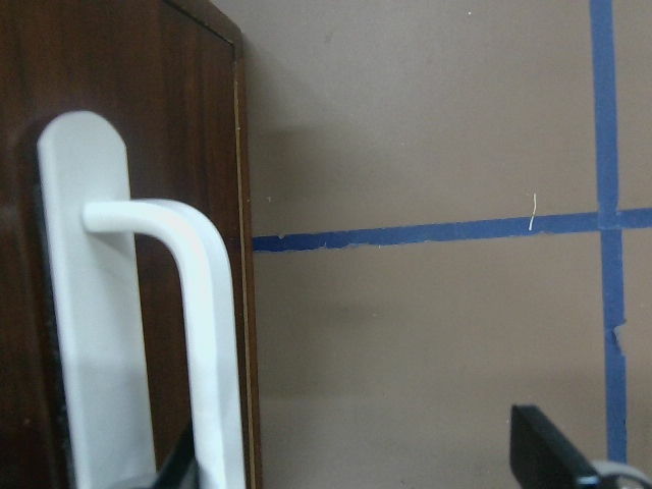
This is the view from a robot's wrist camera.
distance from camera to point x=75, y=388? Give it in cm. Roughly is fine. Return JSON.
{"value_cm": 12}
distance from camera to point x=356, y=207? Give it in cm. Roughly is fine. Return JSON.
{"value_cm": 26}
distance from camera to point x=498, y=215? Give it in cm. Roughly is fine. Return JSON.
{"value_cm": 25}
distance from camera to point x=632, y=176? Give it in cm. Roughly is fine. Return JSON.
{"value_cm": 23}
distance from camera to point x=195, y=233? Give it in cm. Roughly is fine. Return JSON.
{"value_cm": 12}
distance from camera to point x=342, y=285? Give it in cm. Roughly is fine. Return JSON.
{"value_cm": 27}
